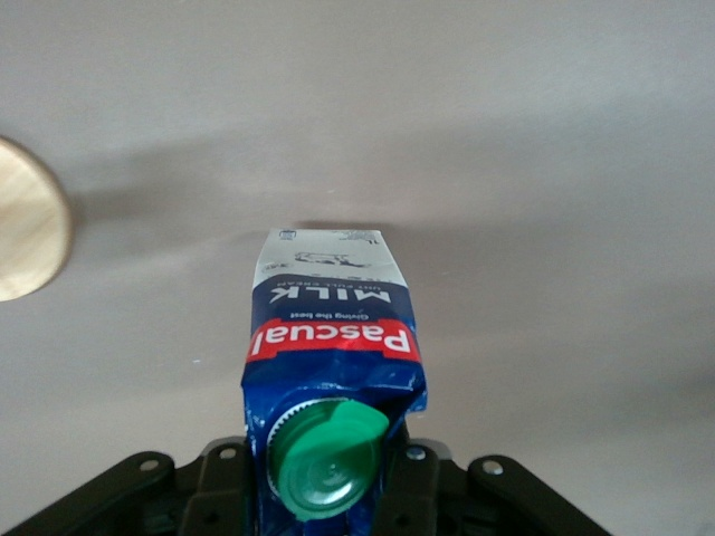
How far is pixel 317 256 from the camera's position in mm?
219

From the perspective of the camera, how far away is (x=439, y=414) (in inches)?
14.85

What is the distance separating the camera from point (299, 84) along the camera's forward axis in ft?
0.998

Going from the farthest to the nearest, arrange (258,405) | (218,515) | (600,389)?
(600,389)
(258,405)
(218,515)

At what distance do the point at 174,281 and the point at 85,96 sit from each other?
0.471 feet

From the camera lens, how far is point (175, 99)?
0.303 meters

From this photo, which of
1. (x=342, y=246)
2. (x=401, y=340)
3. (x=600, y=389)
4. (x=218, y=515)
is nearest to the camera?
(x=218, y=515)

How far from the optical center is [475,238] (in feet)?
1.109

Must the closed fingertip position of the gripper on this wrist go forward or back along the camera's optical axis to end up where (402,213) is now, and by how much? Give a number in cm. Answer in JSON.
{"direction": "forward", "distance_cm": 16.7}

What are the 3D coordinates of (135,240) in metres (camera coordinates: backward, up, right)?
(-0.328, 0.024, -0.171)

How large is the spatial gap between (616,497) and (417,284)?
0.292 meters

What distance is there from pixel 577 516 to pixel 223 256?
0.293m

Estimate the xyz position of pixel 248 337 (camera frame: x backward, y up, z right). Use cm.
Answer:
(-35.2, -5.3, -9.1)

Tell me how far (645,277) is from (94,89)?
44.2 cm

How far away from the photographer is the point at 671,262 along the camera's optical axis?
1.148 feet

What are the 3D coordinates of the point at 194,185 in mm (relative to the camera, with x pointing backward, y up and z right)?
(-319, 64, -123)

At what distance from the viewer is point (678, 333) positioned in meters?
0.367

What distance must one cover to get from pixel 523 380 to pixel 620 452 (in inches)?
4.96

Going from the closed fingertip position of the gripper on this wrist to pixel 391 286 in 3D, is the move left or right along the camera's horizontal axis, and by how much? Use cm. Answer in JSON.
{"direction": "right", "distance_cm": 2.3}

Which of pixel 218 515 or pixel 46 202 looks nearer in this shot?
pixel 218 515

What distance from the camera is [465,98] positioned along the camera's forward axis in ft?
1.021

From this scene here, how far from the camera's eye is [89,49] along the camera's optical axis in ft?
0.961

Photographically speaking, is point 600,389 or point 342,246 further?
point 600,389

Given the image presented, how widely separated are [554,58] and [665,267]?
0.624ft

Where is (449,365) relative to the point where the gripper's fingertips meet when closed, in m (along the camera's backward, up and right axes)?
(-0.201, -0.016, 0.085)

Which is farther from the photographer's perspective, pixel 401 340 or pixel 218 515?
pixel 401 340

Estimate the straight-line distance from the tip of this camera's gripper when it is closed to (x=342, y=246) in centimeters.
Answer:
11.0
